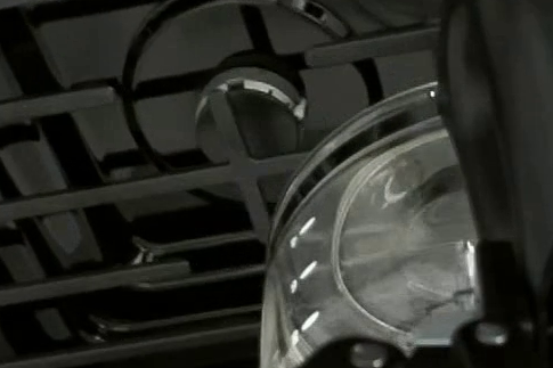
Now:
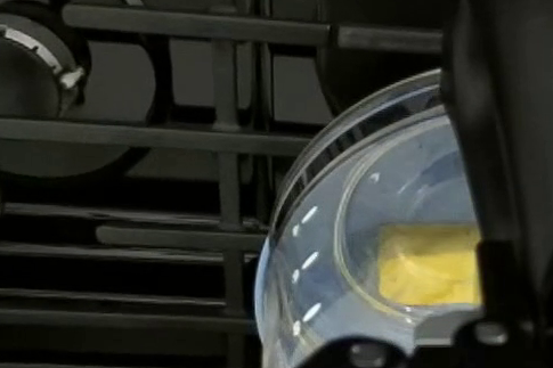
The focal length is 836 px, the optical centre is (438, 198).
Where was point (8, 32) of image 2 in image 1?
[246, 83]
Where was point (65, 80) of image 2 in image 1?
[297, 112]
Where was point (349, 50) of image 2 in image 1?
hidden
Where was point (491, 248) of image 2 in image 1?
on the gripper
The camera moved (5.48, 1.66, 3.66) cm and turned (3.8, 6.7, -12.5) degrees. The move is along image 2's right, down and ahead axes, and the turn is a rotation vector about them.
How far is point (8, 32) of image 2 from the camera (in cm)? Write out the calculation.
Same point in image 1: (246, 83)
Lens distortion: small
With the camera's turn undone = (246, 83) rotated by (-3.8, -6.7, 12.5) degrees = (167, 85)
Parallax in x = 167 - 8 = 159 px
Pixels from centre = 167 - 438 = -271 px
Depth = (focal length * move right - pixels from centre * move ahead) / parallax = (836 * 5.48 - (-271) * 3.66) / 159 = (4581.28 - (-991.86)) / 159 = 5573.14 / 159 = 35.1 cm
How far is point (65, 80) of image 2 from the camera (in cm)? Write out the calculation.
Same point in image 1: (297, 112)
Lens distortion: small
With the camera's turn undone = (297, 112) rotated by (-3.8, -6.7, 12.5) degrees = (212, 126)
Parallax in x = 212 - 65 = 147 px
Pixels from centre = 212 - 438 = -226 px
Depth = (focal length * move right - pixels from centre * move ahead) / parallax = (836 * 5.48 - (-226) * 3.66) / 147 = (4581.28 - (-827.16)) / 147 = 5408.44 / 147 = 36.8 cm
